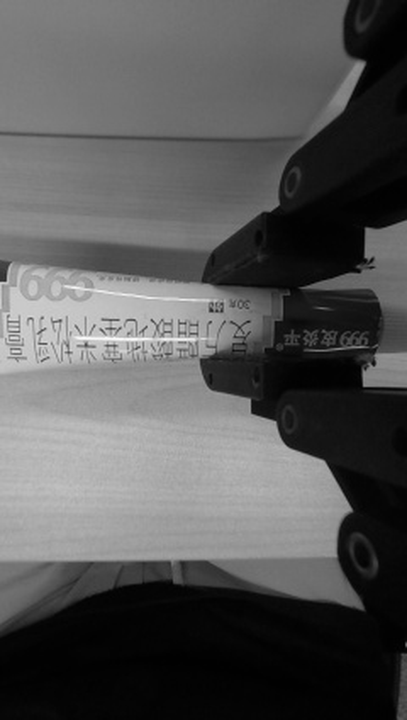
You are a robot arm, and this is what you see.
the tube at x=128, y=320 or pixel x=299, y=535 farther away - pixel x=299, y=535
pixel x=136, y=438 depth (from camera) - 15.9 cm
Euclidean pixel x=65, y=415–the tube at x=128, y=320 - 8.9 cm
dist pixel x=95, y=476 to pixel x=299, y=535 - 9.4 cm
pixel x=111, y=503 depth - 15.9 cm
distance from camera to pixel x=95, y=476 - 15.9 cm
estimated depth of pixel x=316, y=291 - 9.3 cm
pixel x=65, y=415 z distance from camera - 15.7 cm
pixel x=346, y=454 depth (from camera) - 5.5 cm
